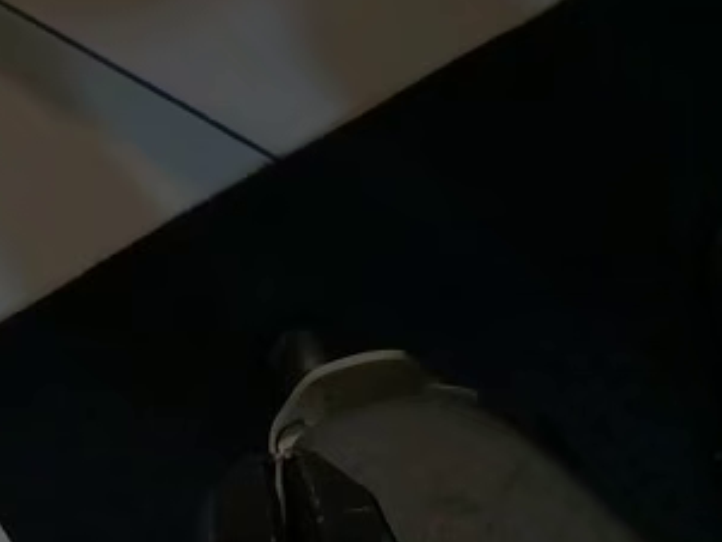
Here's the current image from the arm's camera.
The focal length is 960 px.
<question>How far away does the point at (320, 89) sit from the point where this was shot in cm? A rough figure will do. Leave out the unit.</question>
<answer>59</answer>
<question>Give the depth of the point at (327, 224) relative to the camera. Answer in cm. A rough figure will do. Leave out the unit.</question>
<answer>60</answer>
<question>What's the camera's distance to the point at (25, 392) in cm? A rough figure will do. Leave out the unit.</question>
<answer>57</answer>
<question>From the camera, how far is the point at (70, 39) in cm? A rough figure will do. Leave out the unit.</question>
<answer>55</answer>
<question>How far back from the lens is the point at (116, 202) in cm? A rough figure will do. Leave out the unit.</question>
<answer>56</answer>
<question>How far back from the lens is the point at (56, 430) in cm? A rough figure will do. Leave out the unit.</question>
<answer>57</answer>
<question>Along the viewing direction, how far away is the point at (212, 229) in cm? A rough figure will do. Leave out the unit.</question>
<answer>58</answer>
